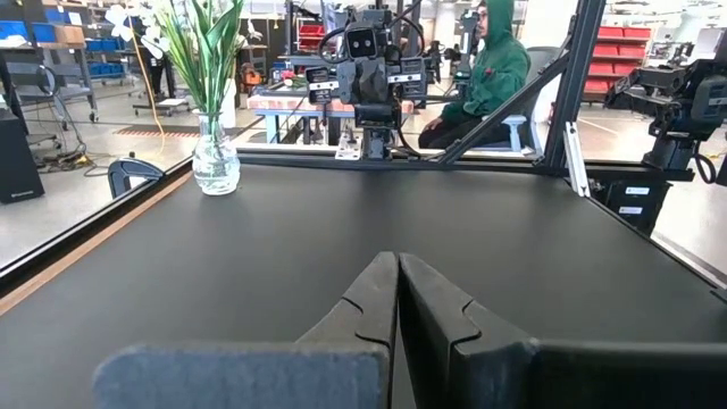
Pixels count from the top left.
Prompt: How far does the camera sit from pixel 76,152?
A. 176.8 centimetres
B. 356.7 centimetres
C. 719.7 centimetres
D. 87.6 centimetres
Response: B.

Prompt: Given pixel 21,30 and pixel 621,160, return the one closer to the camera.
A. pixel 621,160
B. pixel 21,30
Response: A.

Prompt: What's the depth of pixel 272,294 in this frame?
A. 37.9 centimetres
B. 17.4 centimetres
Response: A.

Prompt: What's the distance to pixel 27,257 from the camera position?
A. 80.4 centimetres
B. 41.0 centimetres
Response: B.

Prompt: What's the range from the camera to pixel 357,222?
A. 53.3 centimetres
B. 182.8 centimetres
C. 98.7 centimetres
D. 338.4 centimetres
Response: A.

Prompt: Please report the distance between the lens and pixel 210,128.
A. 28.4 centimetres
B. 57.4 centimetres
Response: B.

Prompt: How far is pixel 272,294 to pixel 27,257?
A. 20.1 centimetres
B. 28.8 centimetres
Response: B.

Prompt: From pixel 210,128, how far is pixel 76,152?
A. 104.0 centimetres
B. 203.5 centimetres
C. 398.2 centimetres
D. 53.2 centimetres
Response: C.

